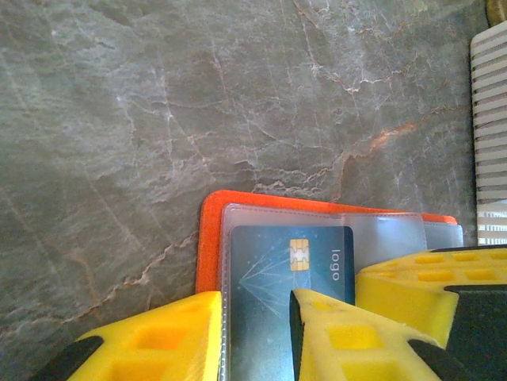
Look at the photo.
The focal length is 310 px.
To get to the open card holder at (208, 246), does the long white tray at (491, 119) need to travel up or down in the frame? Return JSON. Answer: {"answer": "down"}
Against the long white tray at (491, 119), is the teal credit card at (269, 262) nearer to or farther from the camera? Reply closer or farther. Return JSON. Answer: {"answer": "closer"}
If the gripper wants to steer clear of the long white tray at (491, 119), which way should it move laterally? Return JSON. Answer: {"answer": "left"}
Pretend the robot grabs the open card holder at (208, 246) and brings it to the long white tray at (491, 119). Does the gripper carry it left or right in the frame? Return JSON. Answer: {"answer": "right"}
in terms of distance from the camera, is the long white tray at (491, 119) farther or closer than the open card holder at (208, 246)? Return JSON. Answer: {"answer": "farther"}
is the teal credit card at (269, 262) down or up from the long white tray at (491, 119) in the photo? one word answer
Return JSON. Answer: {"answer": "down"}
